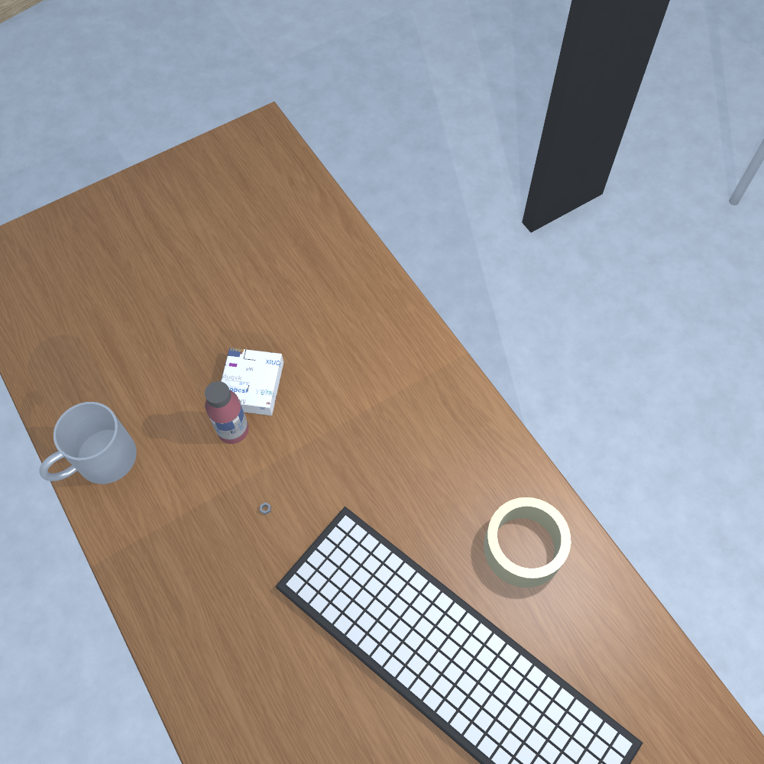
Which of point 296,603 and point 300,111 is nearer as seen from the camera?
point 296,603

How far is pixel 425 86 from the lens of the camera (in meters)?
2.654

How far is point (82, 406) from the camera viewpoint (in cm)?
103.1

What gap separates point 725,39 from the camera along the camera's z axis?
8.975 feet

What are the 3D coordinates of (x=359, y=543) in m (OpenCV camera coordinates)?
(-0.028, 0.199, 1.016)

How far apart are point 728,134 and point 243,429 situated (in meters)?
2.103

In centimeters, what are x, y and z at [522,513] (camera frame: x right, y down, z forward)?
(17.4, 16.3, 102.3)

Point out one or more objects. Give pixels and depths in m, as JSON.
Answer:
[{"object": "box", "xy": [254, 378], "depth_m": 1.107}, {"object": "bottle", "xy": [225, 412], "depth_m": 1.018}]

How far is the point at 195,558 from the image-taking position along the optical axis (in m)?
1.024

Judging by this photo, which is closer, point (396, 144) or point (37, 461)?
point (37, 461)

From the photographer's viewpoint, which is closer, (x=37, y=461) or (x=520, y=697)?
(x=520, y=697)

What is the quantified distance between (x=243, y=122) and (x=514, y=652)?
92.1 cm

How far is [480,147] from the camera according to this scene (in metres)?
2.535

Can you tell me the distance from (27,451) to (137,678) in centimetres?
65.3

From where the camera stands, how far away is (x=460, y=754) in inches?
36.24

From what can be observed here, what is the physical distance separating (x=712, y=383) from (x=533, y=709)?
1465 millimetres

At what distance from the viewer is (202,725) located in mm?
937

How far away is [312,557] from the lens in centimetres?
100.6
